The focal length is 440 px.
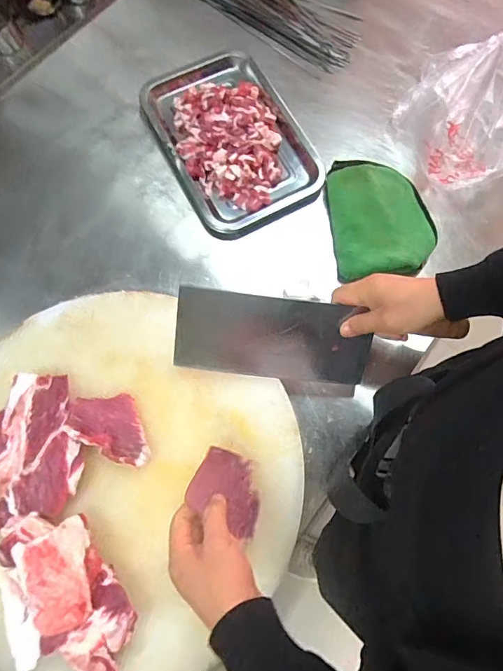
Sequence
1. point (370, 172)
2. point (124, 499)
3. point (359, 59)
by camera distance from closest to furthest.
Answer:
point (124, 499) < point (370, 172) < point (359, 59)

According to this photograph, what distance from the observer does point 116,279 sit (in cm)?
64.7

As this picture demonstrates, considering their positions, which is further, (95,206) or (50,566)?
(95,206)

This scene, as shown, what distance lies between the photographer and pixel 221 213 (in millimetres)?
666

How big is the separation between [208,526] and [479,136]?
68.5 cm

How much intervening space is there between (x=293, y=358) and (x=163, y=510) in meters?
0.237

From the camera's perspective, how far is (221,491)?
49.5cm

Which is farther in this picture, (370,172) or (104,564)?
(370,172)

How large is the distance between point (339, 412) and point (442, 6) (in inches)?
30.58

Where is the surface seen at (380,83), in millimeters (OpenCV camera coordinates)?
(222, -433, 702)

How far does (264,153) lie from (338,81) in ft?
0.687

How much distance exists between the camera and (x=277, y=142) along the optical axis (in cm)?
66.9

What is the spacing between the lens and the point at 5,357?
575 millimetres

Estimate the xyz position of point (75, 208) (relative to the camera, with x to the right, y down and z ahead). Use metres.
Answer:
(-0.270, -0.197, 0.669)

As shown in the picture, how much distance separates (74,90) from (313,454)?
2.363ft

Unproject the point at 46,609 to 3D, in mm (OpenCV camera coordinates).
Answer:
(-201, 269, 468)

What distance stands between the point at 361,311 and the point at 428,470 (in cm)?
19.9

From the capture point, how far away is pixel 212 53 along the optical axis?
737 mm

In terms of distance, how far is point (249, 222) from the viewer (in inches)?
25.42

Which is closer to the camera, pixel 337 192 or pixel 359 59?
pixel 337 192

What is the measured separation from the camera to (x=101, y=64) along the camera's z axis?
2.443 ft

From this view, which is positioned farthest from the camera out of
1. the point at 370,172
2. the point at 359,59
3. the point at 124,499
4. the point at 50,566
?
the point at 359,59

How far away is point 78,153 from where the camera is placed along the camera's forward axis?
0.697 m
